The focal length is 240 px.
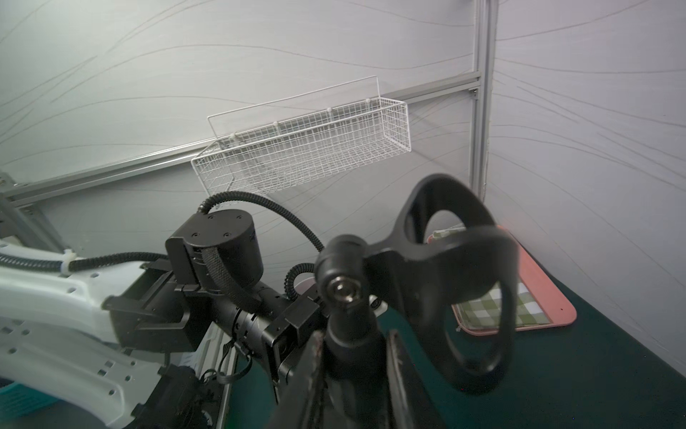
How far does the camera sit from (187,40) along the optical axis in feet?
1.439

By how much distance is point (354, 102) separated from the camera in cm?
54.6

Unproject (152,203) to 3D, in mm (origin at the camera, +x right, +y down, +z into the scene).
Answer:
(-442, -15, 538)

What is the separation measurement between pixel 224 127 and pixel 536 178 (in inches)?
26.99

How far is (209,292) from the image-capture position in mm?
223

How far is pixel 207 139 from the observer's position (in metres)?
0.512

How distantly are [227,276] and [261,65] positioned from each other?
0.433 m

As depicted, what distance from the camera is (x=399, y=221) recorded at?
8.4 centimetres

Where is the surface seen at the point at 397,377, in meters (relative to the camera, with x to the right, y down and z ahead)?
(0.014, 0.044, 0.068)

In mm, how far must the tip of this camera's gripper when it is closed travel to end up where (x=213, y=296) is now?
190

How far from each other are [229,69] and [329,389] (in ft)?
1.802

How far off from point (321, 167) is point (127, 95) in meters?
0.392

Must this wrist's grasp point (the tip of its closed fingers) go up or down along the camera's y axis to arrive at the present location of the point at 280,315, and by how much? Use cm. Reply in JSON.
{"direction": "down", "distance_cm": 3.5}

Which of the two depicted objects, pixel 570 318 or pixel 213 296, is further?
pixel 570 318

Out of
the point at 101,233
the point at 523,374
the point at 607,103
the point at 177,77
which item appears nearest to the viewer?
the point at 607,103

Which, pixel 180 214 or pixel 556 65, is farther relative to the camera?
pixel 180 214

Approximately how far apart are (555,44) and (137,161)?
814 millimetres

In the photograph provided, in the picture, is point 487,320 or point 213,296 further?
point 487,320

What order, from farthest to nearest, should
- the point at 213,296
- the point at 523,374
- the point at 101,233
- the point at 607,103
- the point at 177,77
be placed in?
the point at 101,233
the point at 177,77
the point at 523,374
the point at 607,103
the point at 213,296

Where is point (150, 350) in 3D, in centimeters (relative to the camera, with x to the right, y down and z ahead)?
(-19.6, 13.0, 23.7)

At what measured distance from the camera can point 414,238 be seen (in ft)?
0.273

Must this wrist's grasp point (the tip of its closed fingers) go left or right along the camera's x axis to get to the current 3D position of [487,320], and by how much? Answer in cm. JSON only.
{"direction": "right", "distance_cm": 28.1}

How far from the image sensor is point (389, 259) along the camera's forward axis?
7.6 centimetres

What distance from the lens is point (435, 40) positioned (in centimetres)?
53.5

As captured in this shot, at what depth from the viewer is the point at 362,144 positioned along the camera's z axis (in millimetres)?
588

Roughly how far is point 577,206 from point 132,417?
773 millimetres

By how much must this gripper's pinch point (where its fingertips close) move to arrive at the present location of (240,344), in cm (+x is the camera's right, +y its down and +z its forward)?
(-10.4, 6.9, 13.5)
